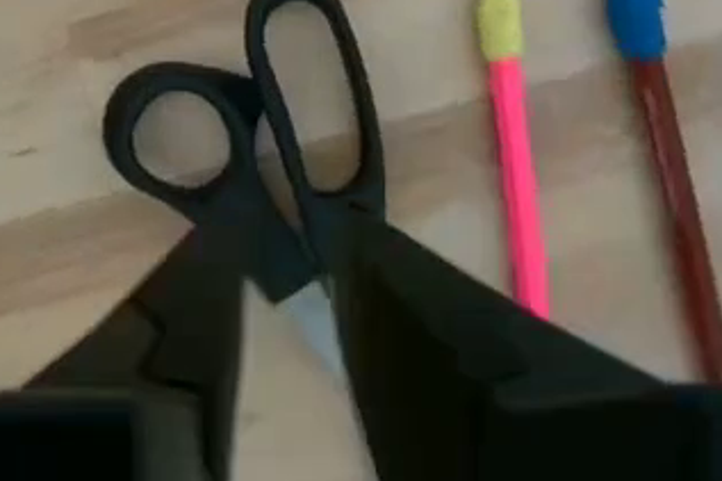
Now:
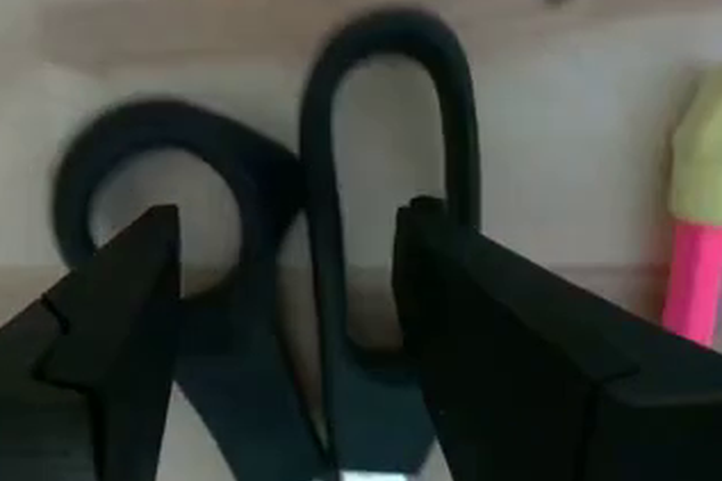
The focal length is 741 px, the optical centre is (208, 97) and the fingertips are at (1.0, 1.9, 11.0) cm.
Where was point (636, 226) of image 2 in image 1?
[469, 73]
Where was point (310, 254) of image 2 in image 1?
[275, 140]
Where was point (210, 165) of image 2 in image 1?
[199, 95]
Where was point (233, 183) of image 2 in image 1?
[216, 104]
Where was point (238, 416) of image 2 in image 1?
[254, 255]
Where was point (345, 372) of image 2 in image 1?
[312, 207]
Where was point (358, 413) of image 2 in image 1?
[328, 236]
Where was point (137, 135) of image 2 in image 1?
[150, 88]
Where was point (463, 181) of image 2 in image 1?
[355, 73]
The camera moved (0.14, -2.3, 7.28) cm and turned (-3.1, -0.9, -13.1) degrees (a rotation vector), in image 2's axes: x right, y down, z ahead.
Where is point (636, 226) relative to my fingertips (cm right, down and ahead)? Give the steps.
Same point in image 1: (469, 73)
Lens distortion: small
Without the rotation = (469, 73) rotated by (3.1, 0.9, 13.1) degrees = (486, 94)
Parallax in x = 486 - 636 = -150 px
Pixels from centre = 486 - 208 = 278 px
Depth = (focal length × move right - pixels from centre × move ahead) / parallax = (741 × 0.14 - 278 × 7.28) / (-150) = (103.74 - 2023.84) / (-150) = -1920.1 / (-150) = 12.8 cm
Right of the camera = (x - centre x) × depth / focal length = (636 - 208) × 12.8 / 741 = 7.4 cm
Down from the camera = (y - centre y) × depth / focal length = (226 - 97) × 12.8 / 741 = 2.2 cm
From the fingertips = (right, down, depth) - fingertips = (7.4, 2.2, 12.8) - (1.0, 1.9, 11.0) = (6.4, 0.3, 1.8) cm
Is that point where the fingertips would close? no
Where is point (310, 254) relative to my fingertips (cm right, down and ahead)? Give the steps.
Same point in image 1: (275, 140)
Lens distortion: small
Without the rotation = (275, 140) rotated by (3.1, 0.9, 13.1) degrees = (280, 116)
Parallax in y = 116 - 254 = -138 px
Pixels from centre = 116 - 97 = 19 px
Depth = (focal length × move down - pixels from centre × move ahead) / parallax = (741 × (-2.3) - 19 × 7.28) / (-138) = (-1704.3 - 138.32) / (-138) = -1842.62 / (-138) = 13.4 cm
Right of the camera = (x - centre x) × depth / focal length = (310 - 208) × 13.4 / 741 = 1.8 cm
Down from the camera = (y - centre y) × depth / focal length = (254 - 97) × 13.4 / 741 = 2.8 cm
From the fingertips = (right, down, depth) - fingertips = (1.8, 2.8, 13.4) - (1.0, 1.9, 11.0) = (0.8, 0.9, 2.4) cm
Is that point where the fingertips would close? no
